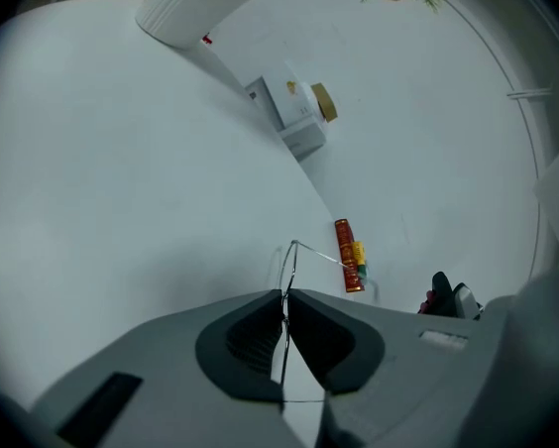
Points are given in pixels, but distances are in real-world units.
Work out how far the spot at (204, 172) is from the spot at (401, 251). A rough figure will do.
88 centimeters
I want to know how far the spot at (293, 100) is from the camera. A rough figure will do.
39 centimeters
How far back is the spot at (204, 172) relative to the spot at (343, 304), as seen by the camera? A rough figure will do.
4 centimeters
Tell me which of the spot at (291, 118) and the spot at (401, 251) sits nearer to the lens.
The spot at (291, 118)
